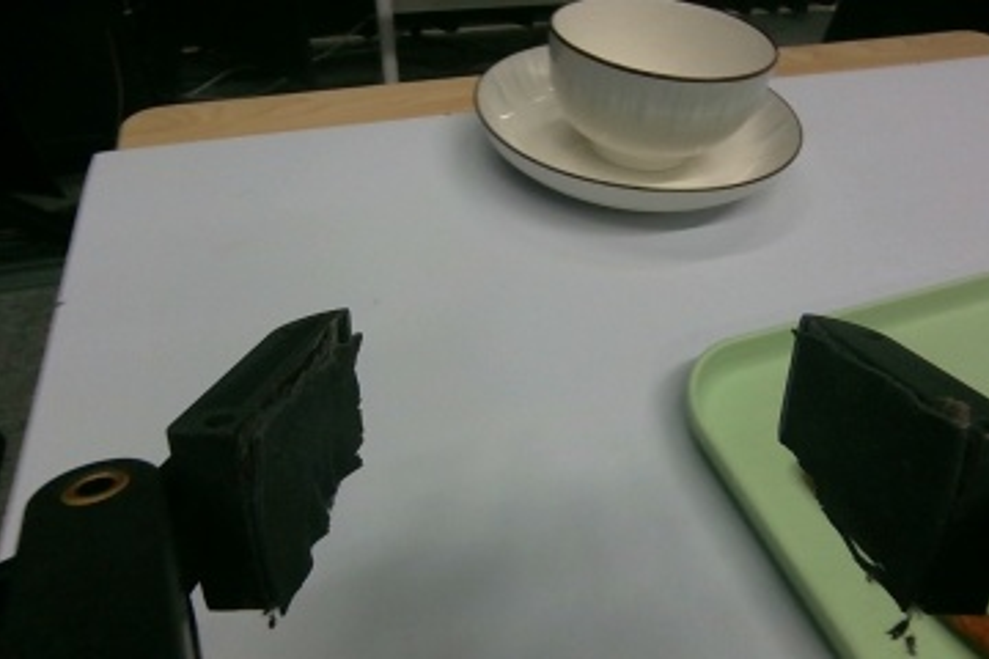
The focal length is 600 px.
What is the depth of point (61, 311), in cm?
24.2
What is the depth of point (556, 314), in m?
0.26
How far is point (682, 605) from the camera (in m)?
0.17
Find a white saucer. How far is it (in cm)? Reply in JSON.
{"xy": [539, 130], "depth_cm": 35.2}
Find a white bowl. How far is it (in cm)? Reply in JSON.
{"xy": [671, 42], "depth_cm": 33.7}
